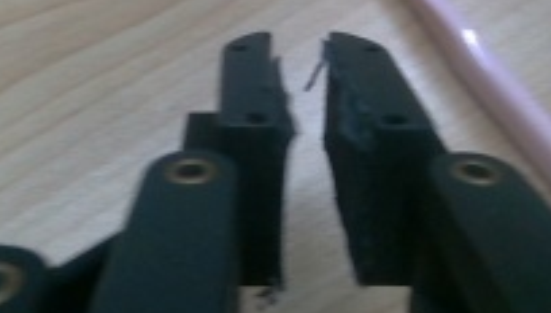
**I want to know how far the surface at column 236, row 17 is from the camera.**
It's 15.0 cm away.

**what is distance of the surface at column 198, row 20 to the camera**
14.9 cm, roughly.

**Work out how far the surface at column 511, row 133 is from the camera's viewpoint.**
The depth is 14.5 cm.

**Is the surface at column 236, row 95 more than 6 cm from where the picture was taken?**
yes

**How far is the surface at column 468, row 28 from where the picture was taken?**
Roughly 15.3 cm.

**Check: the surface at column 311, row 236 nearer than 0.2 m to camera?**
yes

